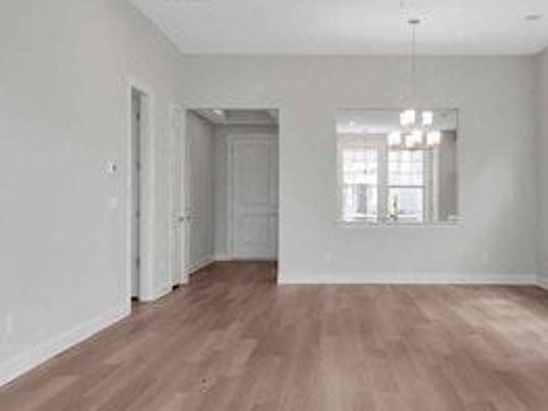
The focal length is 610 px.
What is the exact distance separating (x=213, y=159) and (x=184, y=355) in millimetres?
6948

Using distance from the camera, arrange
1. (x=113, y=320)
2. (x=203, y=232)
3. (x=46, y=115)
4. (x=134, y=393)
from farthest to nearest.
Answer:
(x=203, y=232)
(x=113, y=320)
(x=46, y=115)
(x=134, y=393)

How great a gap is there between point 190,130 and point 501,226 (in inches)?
185

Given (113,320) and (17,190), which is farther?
(113,320)

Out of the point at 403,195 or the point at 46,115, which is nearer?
the point at 46,115

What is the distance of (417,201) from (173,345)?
4.94m

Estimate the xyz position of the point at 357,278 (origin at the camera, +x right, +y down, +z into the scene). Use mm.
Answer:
(1146, 967, 8174)

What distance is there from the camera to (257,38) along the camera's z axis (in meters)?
7.39

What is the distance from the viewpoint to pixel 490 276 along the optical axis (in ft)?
26.2

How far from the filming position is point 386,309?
20.6 feet

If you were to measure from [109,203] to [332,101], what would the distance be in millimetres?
3547

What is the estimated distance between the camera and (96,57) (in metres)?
5.42

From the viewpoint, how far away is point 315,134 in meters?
8.15

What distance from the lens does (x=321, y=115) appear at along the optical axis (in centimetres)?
813

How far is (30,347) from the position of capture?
4.37m

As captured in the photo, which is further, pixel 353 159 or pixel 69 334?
pixel 353 159

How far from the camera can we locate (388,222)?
815 centimetres

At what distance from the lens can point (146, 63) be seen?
22.3 ft

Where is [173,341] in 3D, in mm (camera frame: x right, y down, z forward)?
(-771, 1074, 5113)

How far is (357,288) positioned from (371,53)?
10.1 ft

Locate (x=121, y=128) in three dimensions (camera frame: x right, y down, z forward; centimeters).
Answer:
(-142, -75, 603)

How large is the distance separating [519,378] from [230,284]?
4950 millimetres

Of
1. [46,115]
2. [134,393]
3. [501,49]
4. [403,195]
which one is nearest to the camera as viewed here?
[134,393]
